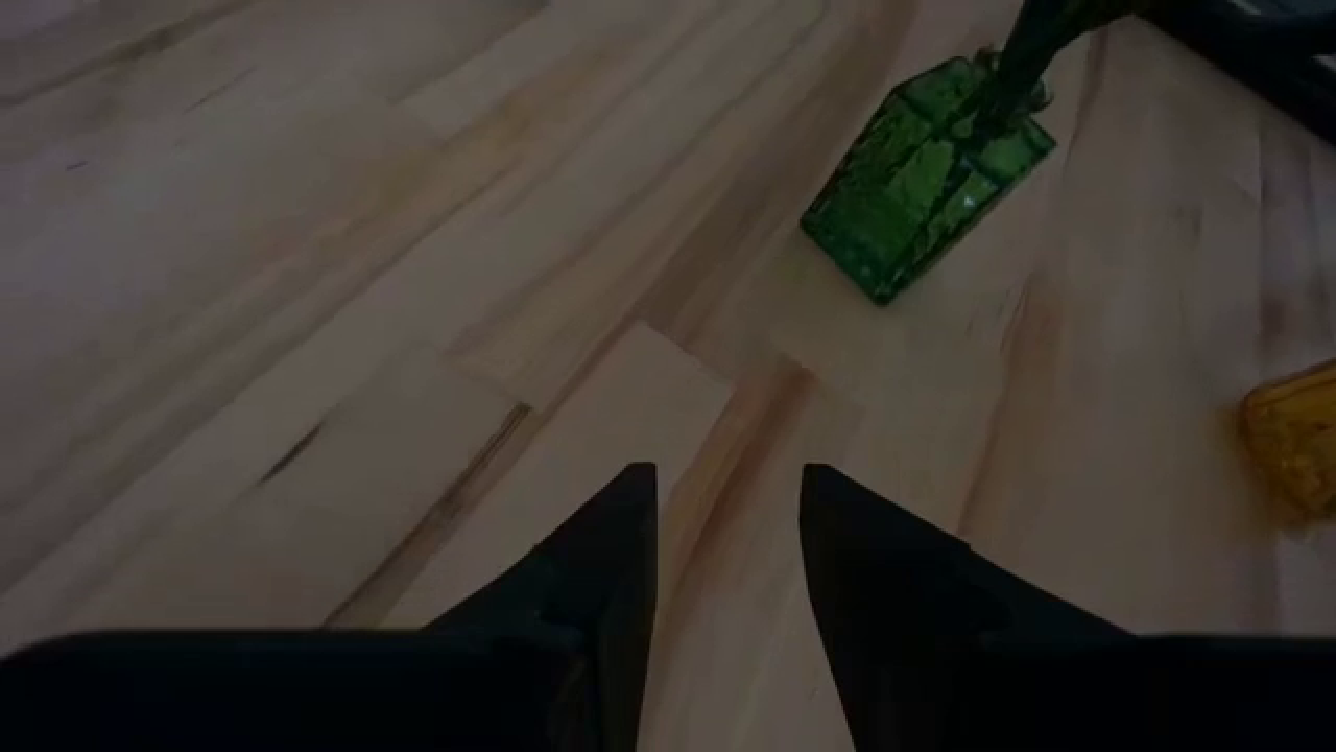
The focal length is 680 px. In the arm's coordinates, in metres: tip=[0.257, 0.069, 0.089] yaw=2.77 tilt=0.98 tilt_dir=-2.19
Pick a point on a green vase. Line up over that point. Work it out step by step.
Green vase: pixel (925, 174)
Where the gripper would land: (597, 634)
Offset right in the image ≈ 0.095 m
Offset up in the image ≈ 0.150 m
Image right, in the arm's axes = (cos(yaw), sin(yaw)) = (cos(2.77), sin(2.77)) = (-0.932, 0.363)
Image up, in the arm's axes = (-sin(yaw), cos(yaw)) = (-0.363, -0.932)
Move = offset right * image right + offset up * image up = 0.095 * (-0.932, 0.363) + 0.150 * (-0.363, -0.932) = (-0.143, -0.105) m
Goal = tip + move = (0.257, 0.069) + (-0.143, -0.105) = (0.114, -0.036) m
Distance to move = sqrt((-0.143)^2 + (-0.105)^2) = 0.177 m
Lined up before the move (within 0.02 m)? 0.177 >= 0.02, so no
